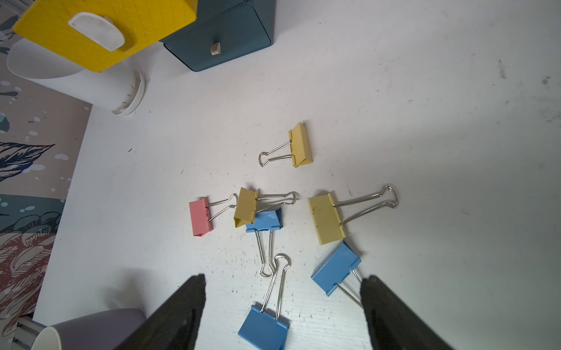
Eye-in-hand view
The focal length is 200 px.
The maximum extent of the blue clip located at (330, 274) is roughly 5.0 centimeters.
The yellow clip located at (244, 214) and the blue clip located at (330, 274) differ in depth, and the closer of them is the blue clip.
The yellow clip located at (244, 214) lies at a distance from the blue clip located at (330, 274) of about 11.9 centimeters.
